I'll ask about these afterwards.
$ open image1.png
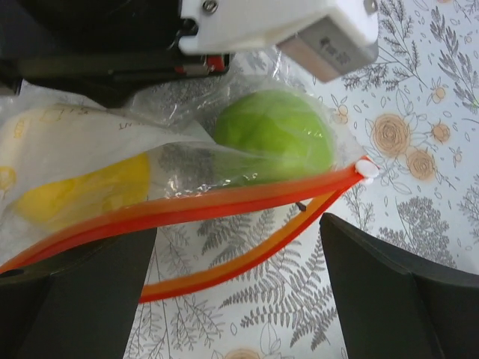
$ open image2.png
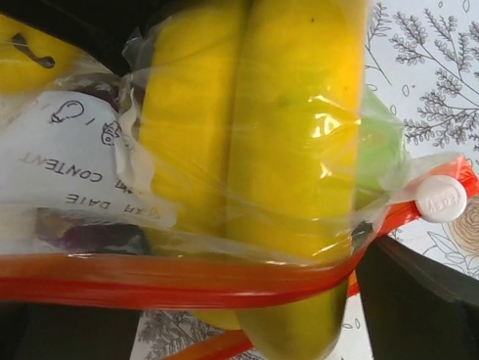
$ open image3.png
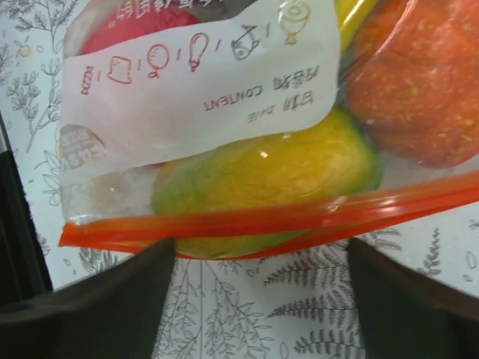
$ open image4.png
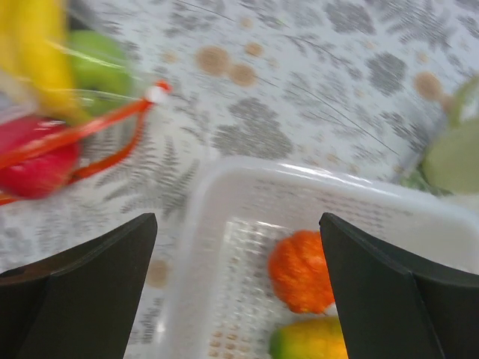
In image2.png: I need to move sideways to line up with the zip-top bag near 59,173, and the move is 6.3 centimetres left.
